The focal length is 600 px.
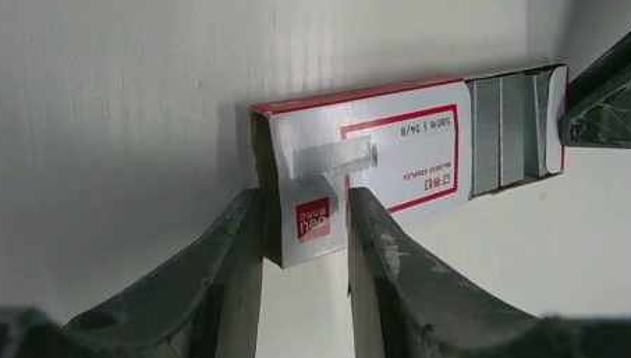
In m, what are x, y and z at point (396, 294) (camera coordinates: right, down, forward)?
(0.011, 0.016, 0.084)

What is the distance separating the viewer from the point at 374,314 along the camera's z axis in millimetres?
89

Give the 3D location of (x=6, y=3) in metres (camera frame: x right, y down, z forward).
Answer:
(-0.059, -0.034, 0.112)

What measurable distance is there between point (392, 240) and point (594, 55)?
0.17 meters

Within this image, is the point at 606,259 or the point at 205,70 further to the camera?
the point at 606,259

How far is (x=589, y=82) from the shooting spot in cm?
20.5

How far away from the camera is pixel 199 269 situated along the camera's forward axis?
3.66 inches

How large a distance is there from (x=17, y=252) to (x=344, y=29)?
0.10 meters

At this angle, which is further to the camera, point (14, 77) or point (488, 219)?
point (488, 219)

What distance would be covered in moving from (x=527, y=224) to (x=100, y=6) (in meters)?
0.17

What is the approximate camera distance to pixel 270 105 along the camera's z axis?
0.15 meters

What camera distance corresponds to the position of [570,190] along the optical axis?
0.24 m

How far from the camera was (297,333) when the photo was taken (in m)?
0.17

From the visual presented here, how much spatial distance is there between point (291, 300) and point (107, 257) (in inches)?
2.10

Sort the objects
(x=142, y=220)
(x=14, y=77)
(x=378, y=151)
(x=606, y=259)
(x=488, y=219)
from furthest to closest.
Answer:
(x=606, y=259) → (x=488, y=219) → (x=378, y=151) → (x=142, y=220) → (x=14, y=77)

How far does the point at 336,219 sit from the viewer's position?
0.15 metres

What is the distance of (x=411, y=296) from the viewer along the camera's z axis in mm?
82

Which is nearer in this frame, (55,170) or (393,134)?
(55,170)

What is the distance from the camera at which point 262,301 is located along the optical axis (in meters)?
0.16

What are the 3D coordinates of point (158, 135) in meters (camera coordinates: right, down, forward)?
(-0.035, -0.010, 0.135)

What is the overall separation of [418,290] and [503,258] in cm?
14.5

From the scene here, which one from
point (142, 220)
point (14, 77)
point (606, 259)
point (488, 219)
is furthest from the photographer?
point (606, 259)

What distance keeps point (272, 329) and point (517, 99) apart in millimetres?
106
